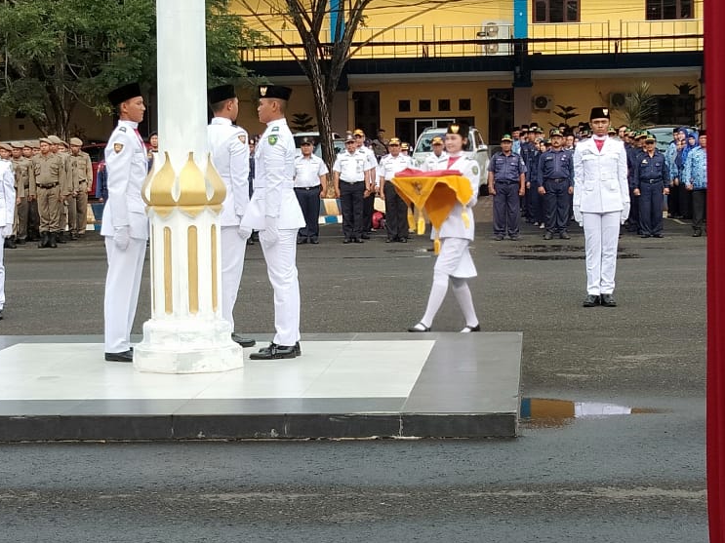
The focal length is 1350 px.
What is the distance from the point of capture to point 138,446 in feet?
26.4

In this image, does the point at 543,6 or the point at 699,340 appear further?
the point at 543,6

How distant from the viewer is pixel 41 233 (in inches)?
1064

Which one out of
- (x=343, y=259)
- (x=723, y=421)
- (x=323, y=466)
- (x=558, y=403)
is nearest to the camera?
(x=723, y=421)

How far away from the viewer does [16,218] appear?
27.2 metres

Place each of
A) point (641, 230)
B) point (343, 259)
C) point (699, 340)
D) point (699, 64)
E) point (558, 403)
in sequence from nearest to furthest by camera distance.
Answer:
1. point (558, 403)
2. point (699, 340)
3. point (343, 259)
4. point (641, 230)
5. point (699, 64)

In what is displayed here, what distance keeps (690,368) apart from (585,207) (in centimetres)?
471

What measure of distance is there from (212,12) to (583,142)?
1711cm

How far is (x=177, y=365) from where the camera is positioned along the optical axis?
32.2 feet

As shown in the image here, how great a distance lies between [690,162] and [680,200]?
495 cm

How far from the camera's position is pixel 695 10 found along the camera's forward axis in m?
45.8

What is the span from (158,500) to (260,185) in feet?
14.7

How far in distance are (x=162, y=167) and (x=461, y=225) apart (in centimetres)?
376

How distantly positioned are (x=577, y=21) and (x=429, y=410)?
4041 cm

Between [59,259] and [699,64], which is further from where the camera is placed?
[699,64]

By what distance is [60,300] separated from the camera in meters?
16.4

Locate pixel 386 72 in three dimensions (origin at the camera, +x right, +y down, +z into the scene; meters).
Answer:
(0.82, -6.66, 45.19)

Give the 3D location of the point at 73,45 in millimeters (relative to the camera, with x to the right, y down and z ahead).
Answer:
(-6422, -5033, 29982)

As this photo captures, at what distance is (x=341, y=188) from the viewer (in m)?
26.8

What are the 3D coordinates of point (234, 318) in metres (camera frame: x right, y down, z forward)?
(-1.36, 0.50, 14.32)

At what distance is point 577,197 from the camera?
591 inches

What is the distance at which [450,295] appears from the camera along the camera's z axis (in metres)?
16.6

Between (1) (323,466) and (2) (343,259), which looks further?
(2) (343,259)
